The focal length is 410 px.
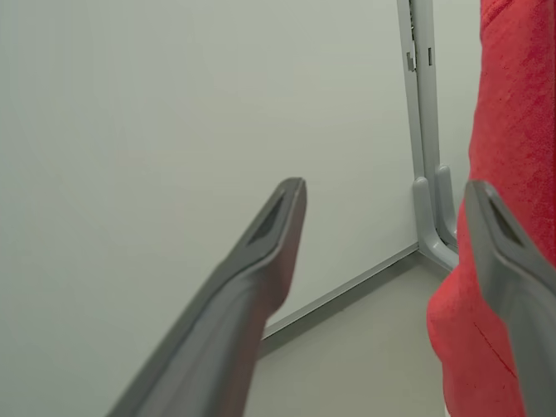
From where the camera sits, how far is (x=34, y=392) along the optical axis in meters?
0.661

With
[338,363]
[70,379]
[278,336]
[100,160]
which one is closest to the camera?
[100,160]

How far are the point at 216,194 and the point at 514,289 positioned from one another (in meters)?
0.605

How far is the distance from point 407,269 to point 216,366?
92.0cm

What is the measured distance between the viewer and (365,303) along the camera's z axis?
0.875m

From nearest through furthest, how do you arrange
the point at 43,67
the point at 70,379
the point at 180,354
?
the point at 180,354 < the point at 43,67 < the point at 70,379

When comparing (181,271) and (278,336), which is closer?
(181,271)

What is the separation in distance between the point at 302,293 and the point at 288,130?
31.3 cm

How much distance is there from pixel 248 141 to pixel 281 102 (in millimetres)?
80

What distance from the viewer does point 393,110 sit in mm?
738

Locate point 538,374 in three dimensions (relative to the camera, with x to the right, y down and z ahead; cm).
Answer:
(4.3, 2.9, 6.3)

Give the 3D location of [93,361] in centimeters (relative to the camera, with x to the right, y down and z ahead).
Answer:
(-26.3, 22.1, 68.0)

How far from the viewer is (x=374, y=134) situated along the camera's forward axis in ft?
2.425

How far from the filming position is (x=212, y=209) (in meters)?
0.668

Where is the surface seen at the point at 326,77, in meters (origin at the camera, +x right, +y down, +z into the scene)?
(0.079, -0.219, 0.661)

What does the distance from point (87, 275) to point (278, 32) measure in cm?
43.6

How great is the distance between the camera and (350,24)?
64.4 centimetres

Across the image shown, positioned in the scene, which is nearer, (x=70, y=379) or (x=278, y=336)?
(x=70, y=379)

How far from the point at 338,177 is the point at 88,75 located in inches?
16.05

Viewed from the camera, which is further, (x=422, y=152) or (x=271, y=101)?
(x=422, y=152)

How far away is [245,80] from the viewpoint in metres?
0.613

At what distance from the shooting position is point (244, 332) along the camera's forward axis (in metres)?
0.076

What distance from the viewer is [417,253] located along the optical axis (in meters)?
0.961
